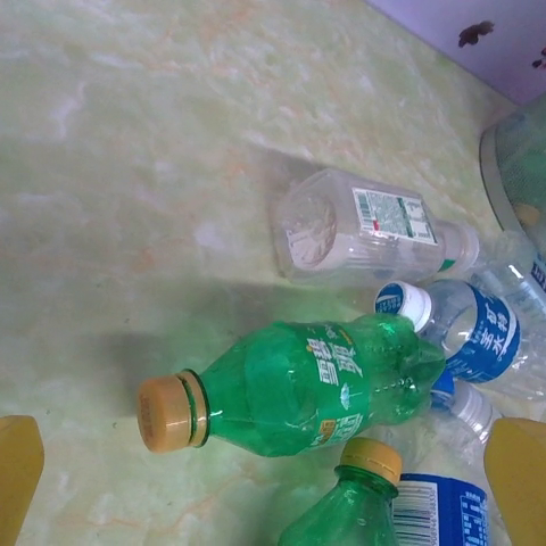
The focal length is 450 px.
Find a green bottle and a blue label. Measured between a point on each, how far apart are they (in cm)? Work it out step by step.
Green bottle: pixel (294, 389), depth ≈ 19.1 cm
Blue label: pixel (486, 355), depth ≈ 27.9 cm
Difference in the image plane ≈ 12.8 cm
Depth difference = 27.9 − 19.1 = 8.8 cm
Straight-line distance = √(difference in the image plane² + depth difference²) = √(12.8² + 8.8²) = 15.5 cm
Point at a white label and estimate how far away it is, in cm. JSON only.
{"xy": [385, 213], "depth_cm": 25.4}
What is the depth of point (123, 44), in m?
0.265
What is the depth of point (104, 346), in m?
0.204
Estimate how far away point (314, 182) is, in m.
0.253
